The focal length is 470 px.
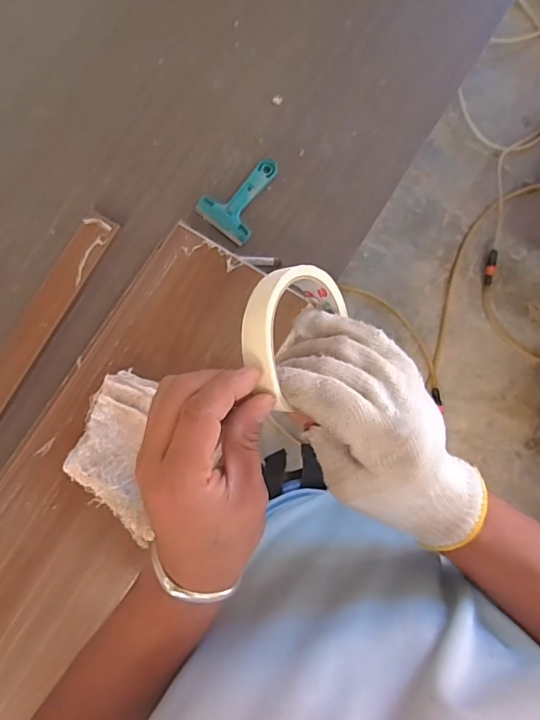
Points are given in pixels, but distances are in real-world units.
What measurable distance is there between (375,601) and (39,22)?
0.991 metres

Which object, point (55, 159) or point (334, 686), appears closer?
point (334, 686)

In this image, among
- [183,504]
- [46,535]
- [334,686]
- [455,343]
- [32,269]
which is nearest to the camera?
[183,504]

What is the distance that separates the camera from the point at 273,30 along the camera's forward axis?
78.1 cm

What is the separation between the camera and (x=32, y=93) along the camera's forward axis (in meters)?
0.759

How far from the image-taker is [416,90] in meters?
0.785

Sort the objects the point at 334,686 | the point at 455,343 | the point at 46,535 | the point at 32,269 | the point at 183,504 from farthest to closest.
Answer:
the point at 455,343 → the point at 32,269 → the point at 46,535 → the point at 334,686 → the point at 183,504

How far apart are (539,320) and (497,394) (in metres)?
0.247

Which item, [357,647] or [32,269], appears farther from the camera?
[32,269]

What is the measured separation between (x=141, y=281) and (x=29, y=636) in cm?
47.9

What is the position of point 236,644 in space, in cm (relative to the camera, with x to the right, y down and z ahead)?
(-2.1, 17.1, 29.3)

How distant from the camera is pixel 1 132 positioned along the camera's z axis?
753 millimetres

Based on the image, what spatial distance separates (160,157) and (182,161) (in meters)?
0.040

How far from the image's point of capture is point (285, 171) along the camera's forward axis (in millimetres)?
761

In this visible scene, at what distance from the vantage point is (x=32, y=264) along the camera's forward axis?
732 mm

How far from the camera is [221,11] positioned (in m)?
0.770

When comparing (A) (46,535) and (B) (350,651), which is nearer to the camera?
(B) (350,651)

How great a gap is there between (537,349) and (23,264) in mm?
1338

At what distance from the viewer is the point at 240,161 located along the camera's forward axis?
756 millimetres

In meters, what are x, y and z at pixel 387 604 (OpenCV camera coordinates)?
(0.076, 0.159, 0.325)

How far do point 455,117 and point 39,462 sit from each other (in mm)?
1473

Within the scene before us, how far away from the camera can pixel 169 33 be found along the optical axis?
2.512 ft

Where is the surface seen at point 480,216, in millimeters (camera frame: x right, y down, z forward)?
(608, -421, 1397)
